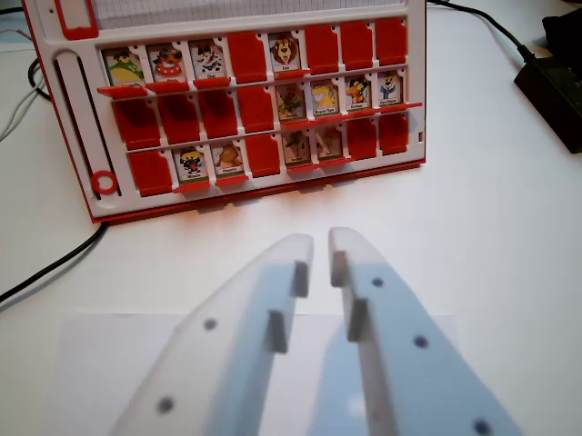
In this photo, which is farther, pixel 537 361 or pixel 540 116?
pixel 540 116

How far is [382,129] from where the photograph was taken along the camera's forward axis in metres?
0.294

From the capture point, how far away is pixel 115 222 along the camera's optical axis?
0.275 metres

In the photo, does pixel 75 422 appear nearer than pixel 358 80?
Yes

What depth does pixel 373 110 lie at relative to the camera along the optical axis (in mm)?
283

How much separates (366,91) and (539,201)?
197mm

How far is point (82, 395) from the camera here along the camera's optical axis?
0.683 ft

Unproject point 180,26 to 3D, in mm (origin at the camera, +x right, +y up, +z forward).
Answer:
(-86, 138, 238)

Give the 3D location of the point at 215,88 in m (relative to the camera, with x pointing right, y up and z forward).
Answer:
(-0.064, 0.097, 0.254)

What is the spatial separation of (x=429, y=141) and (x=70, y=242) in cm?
35.2

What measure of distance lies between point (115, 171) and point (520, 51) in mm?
472

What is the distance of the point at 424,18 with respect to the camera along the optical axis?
27.2cm

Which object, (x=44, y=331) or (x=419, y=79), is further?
(x=419, y=79)

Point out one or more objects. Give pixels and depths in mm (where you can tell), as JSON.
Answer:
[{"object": "white table", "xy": [509, 236], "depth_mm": 281}, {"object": "black box", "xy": [556, 87], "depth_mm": 339}, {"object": "game board", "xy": [227, 109], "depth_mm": 260}, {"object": "black cable", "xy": [51, 266]}]

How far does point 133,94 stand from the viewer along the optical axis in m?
0.235

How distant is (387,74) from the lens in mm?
287

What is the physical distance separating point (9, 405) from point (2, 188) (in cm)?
18.9

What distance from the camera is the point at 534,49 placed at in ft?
1.366
